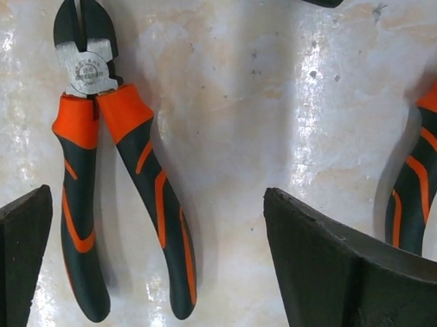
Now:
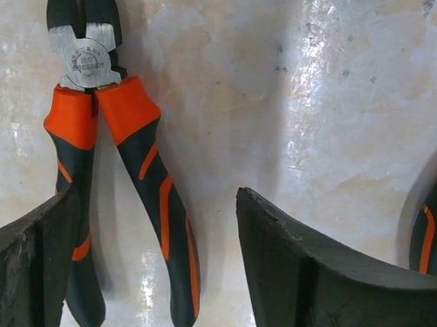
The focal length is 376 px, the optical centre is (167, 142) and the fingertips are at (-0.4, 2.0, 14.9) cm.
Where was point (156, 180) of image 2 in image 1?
[151, 174]
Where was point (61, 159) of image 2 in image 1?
[67, 159]
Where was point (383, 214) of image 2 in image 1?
[359, 201]
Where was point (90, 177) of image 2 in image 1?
[93, 178]
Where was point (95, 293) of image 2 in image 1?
[100, 288]
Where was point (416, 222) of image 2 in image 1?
[388, 207]
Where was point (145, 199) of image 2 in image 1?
[143, 193]
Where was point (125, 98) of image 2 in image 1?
[122, 101]
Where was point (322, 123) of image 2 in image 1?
[296, 119]
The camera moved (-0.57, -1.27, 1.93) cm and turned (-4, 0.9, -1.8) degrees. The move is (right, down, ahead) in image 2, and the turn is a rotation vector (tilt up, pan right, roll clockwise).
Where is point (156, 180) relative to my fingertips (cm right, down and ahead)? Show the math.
Match in image 1: (151, 174)
Lens distortion: small
With the camera's turn undone = (151, 174) rotated by (4, -0.9, 1.8) degrees = (145, 147)
Disparity in y = 147 − 180 = -33 px
Pixels from centre = 147 − 142 = 5 px
Depth = (focal length × move down − pixels from centre × move ahead) ÷ disparity = (376 × (-1.27) − 5 × 1.93) ÷ (-33) = (-477.52 − 9.65) ÷ (-33) = -487.17 ÷ (-33) = 14.8 cm
Right of the camera = (x − centre x) × depth ÷ focal length = (156 − 167) × 14.8 ÷ 376 = -0.4 cm
Down from the camera = (y − centre y) × depth ÷ focal length = (180 − 142) × 14.8 ÷ 376 = 1.5 cm
Offset = (right, down, depth) − fingertips = (-0.4, 1.5, 14.8) − (-0.4, 2.0, 14.9) = (0.0, -0.5, -0.1) cm
Is that point where the fingertips would close? yes
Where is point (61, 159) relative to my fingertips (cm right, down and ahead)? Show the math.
Match in image 1: (67, 159)
Lens distortion: small
With the camera's turn undone = (67, 159) rotated by (4, -0.9, 1.8) degrees = (61, 130)
Disparity in y = 130 − 159 = -29 px
Pixels from centre = 130 − 142 = -12 px
Depth = (focal length × move down − pixels from centre × move ahead) ÷ disparity = (376 × (-1.27) − (-12) × 1.93) ÷ (-29) = (-477.52 − (-23.16)) ÷ (-29) = -454.36 ÷ (-29) = 15.7 cm
Right of the camera = (x − centre x) × depth ÷ focal length = (61 − 167) × 15.7 ÷ 376 = -4.4 cm
Down from the camera = (y − centre y) × depth ÷ focal length = (159 − 142) × 15.7 ÷ 376 = 0.7 cm
Offset = (right, down, depth) − fingertips = (-4.4, 0.7, 15.7) − (-0.4, 2.0, 14.9) = (-4.0, -1.3, 0.8) cm
Is that point where the fingertips would close? no
